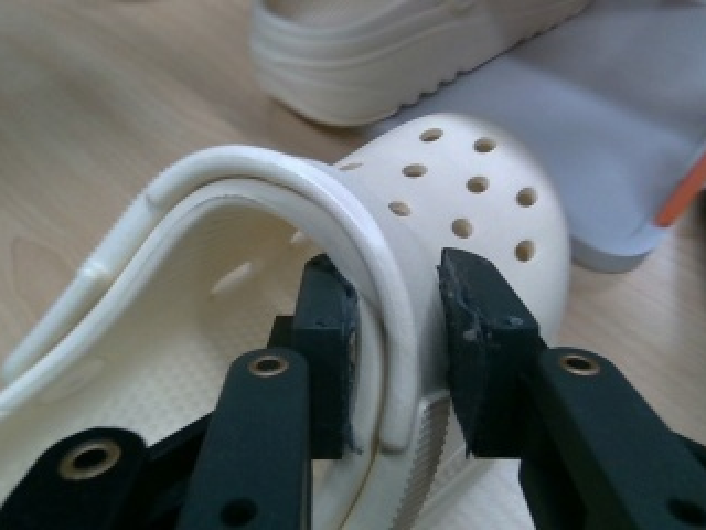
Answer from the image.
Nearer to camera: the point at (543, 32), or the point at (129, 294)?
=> point at (129, 294)
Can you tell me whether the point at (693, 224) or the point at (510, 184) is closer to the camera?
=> point at (510, 184)
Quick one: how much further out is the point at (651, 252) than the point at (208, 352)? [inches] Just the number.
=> 1.7
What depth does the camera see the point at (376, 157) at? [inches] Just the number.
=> 6.5
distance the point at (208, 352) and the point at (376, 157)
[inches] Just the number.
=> 3.6
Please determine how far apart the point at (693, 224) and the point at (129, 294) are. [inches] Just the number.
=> 9.6
